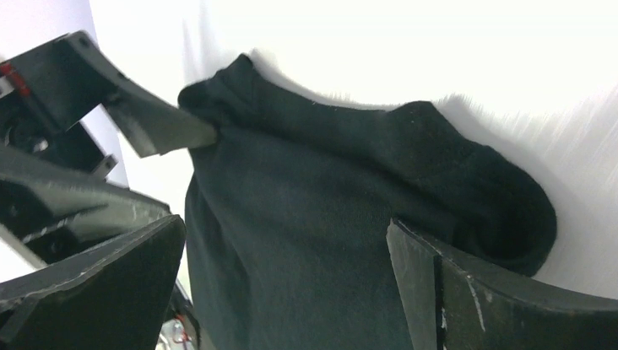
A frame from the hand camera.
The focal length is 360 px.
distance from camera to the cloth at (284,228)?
216 millimeters
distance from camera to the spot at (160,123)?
272 millimeters
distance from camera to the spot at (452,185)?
130 millimeters
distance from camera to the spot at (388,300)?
170 millimeters
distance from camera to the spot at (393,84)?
143 millimeters
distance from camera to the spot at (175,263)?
137 millimeters
